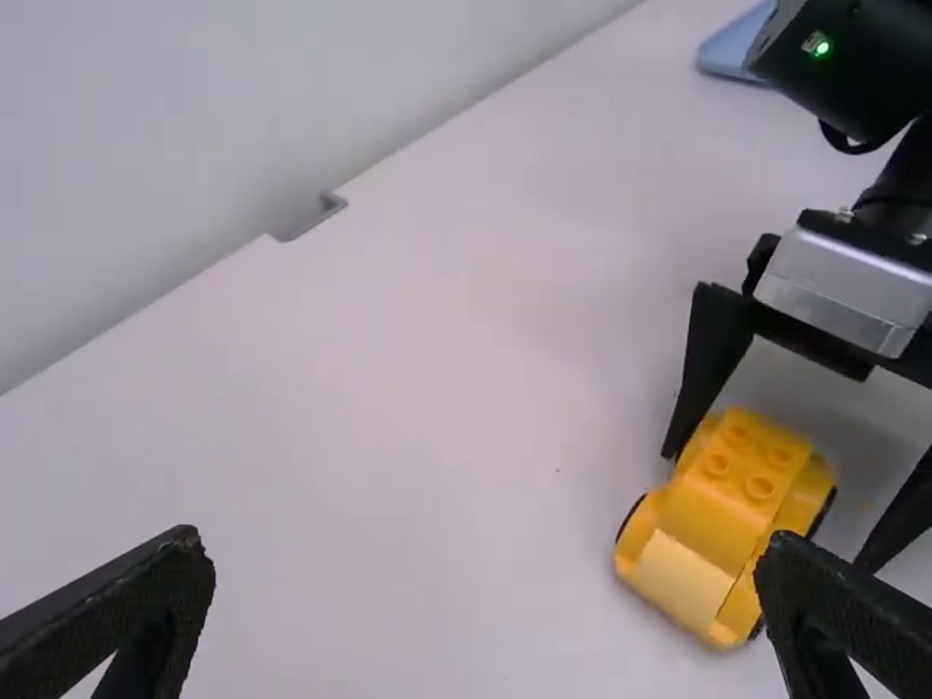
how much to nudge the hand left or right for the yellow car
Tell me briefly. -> About 8.8cm right.
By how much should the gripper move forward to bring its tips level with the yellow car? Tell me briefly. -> Something like 8.9cm.
